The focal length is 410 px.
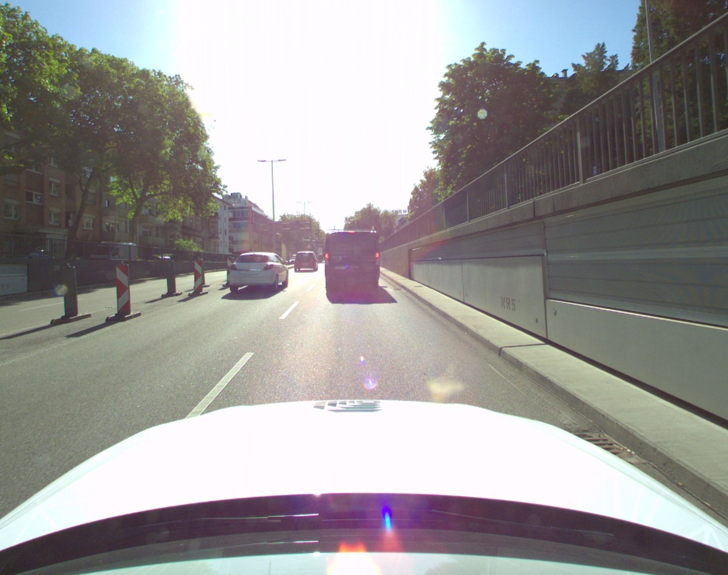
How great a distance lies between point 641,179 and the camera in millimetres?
3683

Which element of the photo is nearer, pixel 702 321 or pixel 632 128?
pixel 702 321

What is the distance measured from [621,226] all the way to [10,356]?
26.3 feet

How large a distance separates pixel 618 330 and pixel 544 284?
5.17 ft

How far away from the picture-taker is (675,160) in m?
3.31

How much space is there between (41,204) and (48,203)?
850mm

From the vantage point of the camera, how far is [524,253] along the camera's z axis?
6485 mm

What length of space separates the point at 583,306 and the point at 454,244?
5772 mm

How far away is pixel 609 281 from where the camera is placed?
451 centimetres

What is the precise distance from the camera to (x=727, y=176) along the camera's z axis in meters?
3.02

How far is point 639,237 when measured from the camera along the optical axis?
3.98 metres

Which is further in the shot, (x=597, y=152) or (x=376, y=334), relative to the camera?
(x=376, y=334)

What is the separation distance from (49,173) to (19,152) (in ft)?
33.7

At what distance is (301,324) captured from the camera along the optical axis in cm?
843

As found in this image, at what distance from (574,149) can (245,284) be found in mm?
10797

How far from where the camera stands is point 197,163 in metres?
38.0

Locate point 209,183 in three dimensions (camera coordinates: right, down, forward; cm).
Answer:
(-1766, -1164, 4468)

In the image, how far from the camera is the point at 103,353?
19.6 ft

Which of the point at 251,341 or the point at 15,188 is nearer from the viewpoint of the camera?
the point at 251,341

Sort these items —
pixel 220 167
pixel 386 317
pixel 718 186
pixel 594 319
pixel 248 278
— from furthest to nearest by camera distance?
pixel 220 167
pixel 248 278
pixel 386 317
pixel 594 319
pixel 718 186

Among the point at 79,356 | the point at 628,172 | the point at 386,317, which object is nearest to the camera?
the point at 628,172

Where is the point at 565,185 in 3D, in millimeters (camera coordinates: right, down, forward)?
(2712, -1381, 5578)

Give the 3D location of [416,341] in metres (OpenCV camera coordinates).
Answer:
(0.84, 0.85, 6.87)
